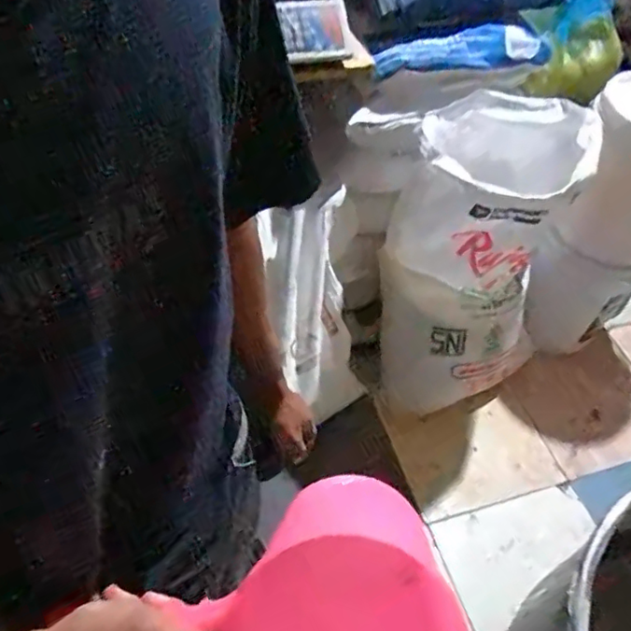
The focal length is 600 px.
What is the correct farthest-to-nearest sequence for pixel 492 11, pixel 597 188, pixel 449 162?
1. pixel 597 188
2. pixel 492 11
3. pixel 449 162

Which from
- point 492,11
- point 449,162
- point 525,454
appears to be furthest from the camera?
point 525,454

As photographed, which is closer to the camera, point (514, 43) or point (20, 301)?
point (20, 301)

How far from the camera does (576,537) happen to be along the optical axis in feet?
4.89

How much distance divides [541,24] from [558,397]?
3.238 feet

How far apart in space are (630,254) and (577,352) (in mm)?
413

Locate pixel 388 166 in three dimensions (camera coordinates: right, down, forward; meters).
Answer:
(0.162, -0.328, 1.316)

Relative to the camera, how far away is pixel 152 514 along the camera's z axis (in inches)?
18.63

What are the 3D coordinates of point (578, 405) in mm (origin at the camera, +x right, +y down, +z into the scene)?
(756, 259, 1716)

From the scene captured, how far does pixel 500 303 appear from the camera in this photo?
1.41 m

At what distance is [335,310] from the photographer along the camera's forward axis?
1416 mm

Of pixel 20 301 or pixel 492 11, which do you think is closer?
pixel 20 301

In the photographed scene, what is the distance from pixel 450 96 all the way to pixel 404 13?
0.671ft

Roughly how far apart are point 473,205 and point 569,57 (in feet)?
1.79

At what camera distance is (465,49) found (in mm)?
1283

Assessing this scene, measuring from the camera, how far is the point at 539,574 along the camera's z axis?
148.1 centimetres

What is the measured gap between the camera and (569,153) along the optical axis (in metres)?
1.47

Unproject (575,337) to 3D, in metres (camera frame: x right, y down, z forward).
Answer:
(0.745, 0.063, 1.710)

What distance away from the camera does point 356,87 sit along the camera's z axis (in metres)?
1.27

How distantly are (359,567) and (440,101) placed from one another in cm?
111.2

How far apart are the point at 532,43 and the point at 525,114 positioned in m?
0.15

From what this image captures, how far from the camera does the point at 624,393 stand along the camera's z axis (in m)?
1.74

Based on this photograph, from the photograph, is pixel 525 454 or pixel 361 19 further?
pixel 525 454
